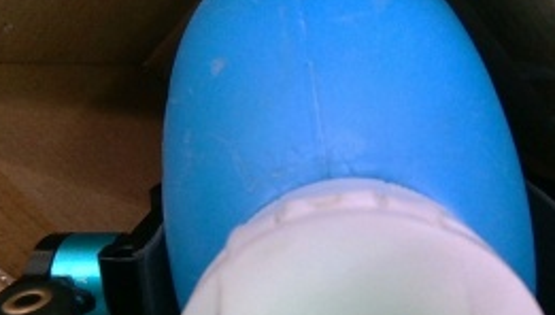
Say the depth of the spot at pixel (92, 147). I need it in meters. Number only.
0.134
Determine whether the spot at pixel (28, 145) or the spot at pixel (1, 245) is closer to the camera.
spot at pixel (1, 245)
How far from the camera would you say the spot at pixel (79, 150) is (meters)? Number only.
0.128
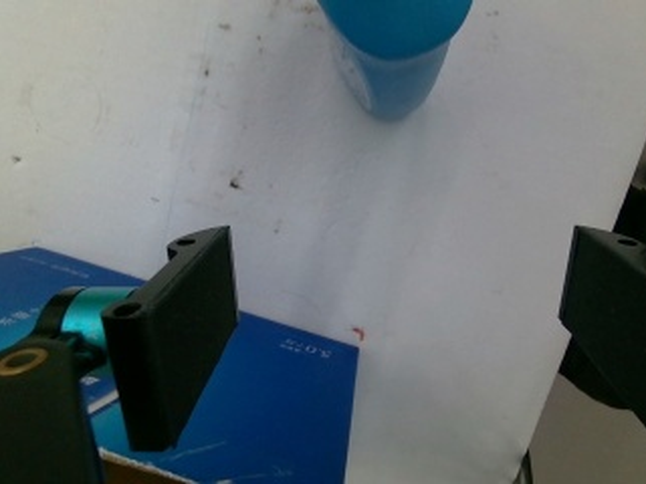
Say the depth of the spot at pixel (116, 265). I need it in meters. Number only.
0.329
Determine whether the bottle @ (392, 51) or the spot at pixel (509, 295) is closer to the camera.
bottle @ (392, 51)
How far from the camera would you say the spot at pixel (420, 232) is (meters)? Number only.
0.299
